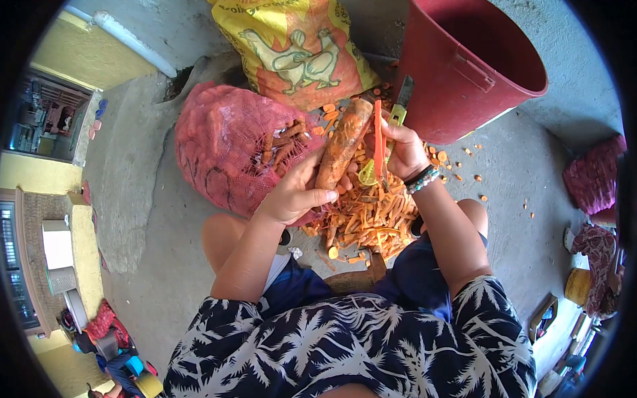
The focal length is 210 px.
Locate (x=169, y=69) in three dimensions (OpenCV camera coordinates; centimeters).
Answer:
(-103.1, -91.1, 95.7)

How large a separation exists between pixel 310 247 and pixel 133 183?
1245mm

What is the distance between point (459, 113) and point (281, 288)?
0.626 metres

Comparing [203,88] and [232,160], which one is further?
[203,88]

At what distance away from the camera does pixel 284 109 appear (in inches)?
27.54

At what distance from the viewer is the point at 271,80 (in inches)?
24.44

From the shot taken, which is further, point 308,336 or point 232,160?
point 232,160

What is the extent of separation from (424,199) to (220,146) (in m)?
0.606

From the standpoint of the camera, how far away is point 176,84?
1126 mm

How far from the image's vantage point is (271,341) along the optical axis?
0.590 ft

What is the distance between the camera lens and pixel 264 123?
2.089 ft

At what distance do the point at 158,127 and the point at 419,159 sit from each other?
4.671 ft

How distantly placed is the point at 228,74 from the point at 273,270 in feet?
3.477

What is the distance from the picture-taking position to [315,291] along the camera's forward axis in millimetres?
419

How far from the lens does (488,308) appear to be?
16.2cm

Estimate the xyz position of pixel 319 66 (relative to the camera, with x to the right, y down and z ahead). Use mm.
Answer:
(3, -433, 579)

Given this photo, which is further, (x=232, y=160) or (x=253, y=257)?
(x=232, y=160)

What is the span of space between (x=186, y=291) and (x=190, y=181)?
2.277 feet

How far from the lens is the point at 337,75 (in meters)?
0.628

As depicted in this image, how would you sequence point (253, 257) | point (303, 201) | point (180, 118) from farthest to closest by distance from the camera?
1. point (180, 118)
2. point (253, 257)
3. point (303, 201)

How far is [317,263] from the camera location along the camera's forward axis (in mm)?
804

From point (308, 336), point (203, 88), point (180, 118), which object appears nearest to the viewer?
point (308, 336)

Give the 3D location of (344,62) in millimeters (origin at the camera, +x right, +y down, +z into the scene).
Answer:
(90, -473, 608)
